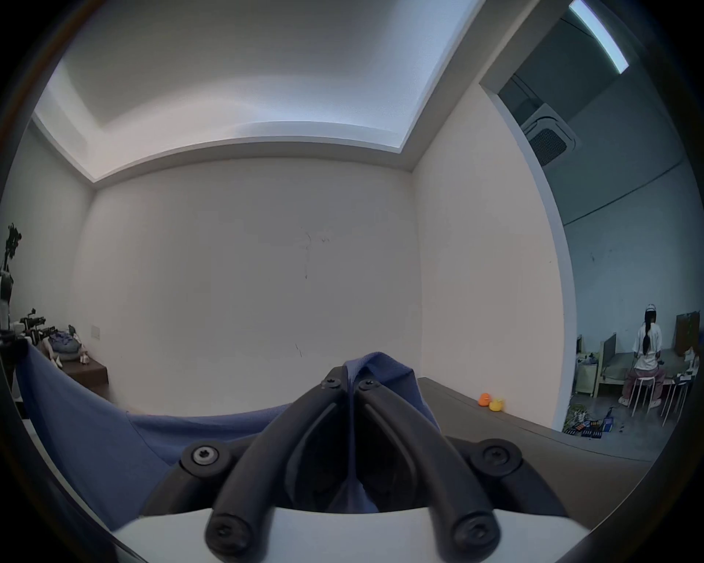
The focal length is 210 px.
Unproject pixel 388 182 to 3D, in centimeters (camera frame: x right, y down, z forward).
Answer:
(24.9, -68.7, 132.3)

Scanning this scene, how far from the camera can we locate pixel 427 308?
1086mm

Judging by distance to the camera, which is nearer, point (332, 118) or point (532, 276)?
point (532, 276)

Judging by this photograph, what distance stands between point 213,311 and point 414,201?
1.413 m

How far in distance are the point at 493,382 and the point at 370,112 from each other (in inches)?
65.00

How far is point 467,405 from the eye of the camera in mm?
588

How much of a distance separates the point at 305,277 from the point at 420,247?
27.60 inches

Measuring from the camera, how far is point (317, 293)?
3.562 ft

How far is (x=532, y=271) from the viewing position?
1.455ft

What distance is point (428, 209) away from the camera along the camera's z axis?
1.112 m

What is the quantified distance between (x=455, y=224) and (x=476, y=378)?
652 millimetres

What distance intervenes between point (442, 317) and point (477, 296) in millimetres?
265

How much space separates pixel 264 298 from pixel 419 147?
4.197 ft

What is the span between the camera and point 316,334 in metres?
1.043

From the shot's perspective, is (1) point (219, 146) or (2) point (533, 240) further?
(1) point (219, 146)

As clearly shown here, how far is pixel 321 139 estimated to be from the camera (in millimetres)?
1105

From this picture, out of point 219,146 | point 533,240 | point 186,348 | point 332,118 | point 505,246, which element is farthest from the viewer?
point 332,118

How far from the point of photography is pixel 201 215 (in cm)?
104.1

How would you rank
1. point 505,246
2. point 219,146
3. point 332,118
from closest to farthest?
point 505,246 < point 219,146 < point 332,118

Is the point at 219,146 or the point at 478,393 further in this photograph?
the point at 219,146

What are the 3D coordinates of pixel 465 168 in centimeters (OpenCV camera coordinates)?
(50.0, -50.1, 74.2)

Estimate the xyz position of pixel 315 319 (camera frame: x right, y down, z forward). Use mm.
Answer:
(-189, 196, 1056)

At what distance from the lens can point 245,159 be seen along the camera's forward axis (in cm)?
116.9
